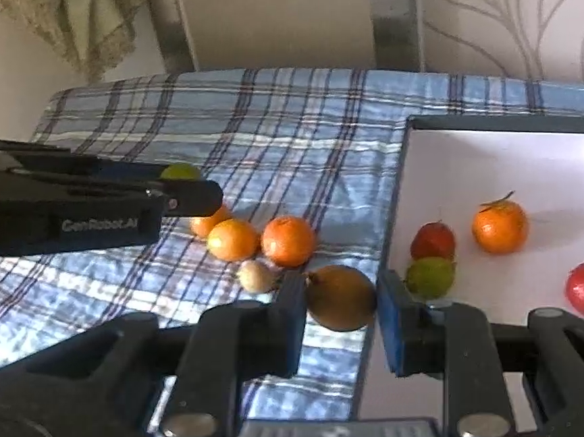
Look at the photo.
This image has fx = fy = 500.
**Question:** Were the two exactly the same model, which would appear tinier in this gripper's view, the orange at (287, 237) or the dull brownish-yellow round fruit at (339, 292)?
**Answer:** the orange

**Question:** Which statement about distance from the camera is false: the dull brownish-yellow round fruit at (339, 292) is nearer or the orange at (287, 237) is nearer?
**Answer:** the orange is nearer

